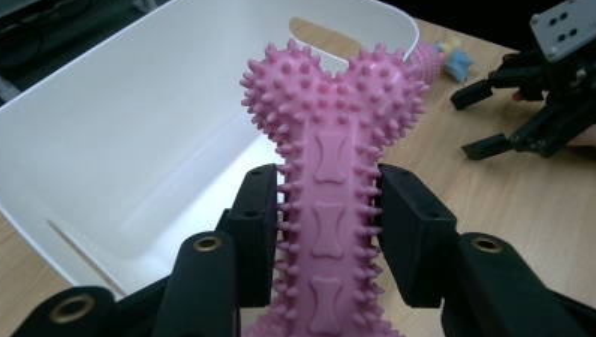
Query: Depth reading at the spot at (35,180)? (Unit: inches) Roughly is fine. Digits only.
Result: 8
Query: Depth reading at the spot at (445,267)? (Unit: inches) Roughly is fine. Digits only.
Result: 3
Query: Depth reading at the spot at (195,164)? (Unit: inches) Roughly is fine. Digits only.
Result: 13
